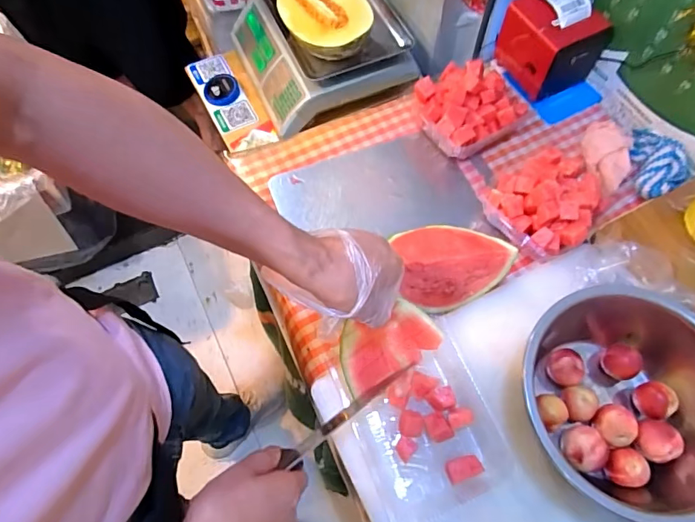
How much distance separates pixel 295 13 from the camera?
0.893 m

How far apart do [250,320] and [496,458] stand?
109.0 centimetres

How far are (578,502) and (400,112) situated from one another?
0.620 meters

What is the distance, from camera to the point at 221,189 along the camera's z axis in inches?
13.60

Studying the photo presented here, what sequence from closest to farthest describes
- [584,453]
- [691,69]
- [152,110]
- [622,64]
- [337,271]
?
1. [152,110]
2. [337,271]
3. [584,453]
4. [691,69]
5. [622,64]

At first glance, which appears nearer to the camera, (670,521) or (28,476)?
(28,476)

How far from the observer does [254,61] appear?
105.2 centimetres

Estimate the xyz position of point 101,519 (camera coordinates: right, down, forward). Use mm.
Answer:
(-182, 191, 343)

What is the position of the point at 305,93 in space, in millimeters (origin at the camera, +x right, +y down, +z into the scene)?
(-84, -334, 926)

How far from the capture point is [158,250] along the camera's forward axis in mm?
1631

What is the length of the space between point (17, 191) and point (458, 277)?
1069 mm

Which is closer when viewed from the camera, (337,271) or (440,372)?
(337,271)

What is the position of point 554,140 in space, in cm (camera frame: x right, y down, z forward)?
(35.0, -20.3, 78.3)

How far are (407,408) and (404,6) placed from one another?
0.886 metres

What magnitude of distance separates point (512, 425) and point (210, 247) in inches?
49.05

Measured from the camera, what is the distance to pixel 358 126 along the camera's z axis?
790 mm

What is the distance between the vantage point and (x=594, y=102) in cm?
82.7

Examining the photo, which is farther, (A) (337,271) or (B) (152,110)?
(A) (337,271)

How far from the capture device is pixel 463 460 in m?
0.512

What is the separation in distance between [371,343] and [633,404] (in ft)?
1.111

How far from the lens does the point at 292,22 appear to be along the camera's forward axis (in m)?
0.881

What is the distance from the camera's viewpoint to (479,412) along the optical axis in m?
0.550

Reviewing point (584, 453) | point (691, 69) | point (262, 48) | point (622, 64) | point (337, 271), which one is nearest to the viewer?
point (337, 271)
